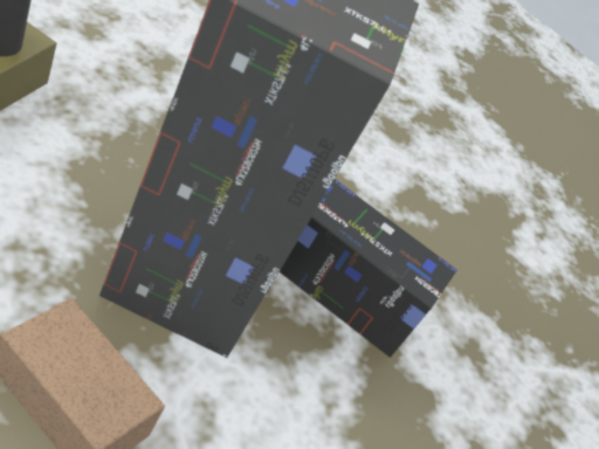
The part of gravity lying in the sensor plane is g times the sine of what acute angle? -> 48°.
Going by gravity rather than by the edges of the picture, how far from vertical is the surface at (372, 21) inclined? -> 90°.
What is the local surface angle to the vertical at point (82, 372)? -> 90°.
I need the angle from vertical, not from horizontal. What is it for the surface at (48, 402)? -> 1°.
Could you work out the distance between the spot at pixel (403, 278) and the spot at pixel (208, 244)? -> 13 cm.
